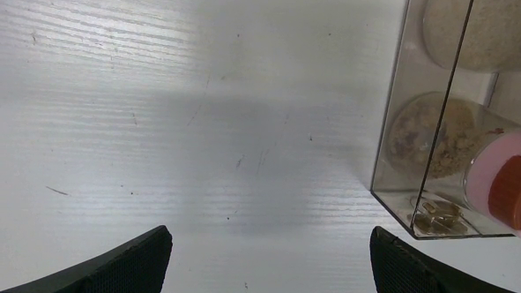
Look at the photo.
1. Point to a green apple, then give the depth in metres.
I can't answer that: there isn't a green apple in the photo.
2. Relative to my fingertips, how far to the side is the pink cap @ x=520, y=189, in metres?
0.11m right
